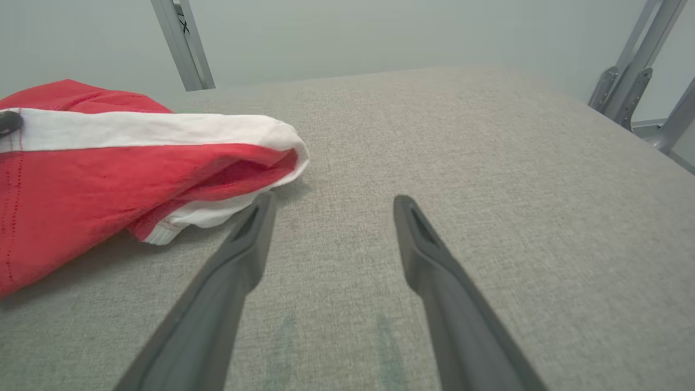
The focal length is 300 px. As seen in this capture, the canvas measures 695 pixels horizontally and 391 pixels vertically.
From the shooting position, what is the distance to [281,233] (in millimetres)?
185

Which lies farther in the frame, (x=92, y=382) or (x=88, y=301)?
(x=88, y=301)

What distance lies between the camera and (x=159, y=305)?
15.4 centimetres

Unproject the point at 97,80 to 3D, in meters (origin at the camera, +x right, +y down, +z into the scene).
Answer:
(-0.541, -0.248, 0.605)

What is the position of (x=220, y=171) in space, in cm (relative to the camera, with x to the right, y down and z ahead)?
(-7.3, -1.4, 17.0)

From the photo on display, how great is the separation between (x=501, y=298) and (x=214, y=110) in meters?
0.309

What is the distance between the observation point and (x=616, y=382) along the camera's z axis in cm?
13.0

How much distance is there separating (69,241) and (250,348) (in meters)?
0.109

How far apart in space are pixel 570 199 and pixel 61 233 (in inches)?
12.12

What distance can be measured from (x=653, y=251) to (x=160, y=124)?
0.978ft

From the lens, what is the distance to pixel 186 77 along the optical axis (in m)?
0.633

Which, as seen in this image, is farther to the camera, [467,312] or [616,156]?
[616,156]

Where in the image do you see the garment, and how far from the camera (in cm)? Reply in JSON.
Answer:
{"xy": [102, 175], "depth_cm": 15.1}

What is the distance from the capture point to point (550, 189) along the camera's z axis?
21.3 centimetres

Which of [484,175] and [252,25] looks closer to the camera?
[484,175]

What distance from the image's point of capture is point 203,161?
15.5cm

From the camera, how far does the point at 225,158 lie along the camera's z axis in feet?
0.523

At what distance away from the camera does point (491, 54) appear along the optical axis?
0.666 m
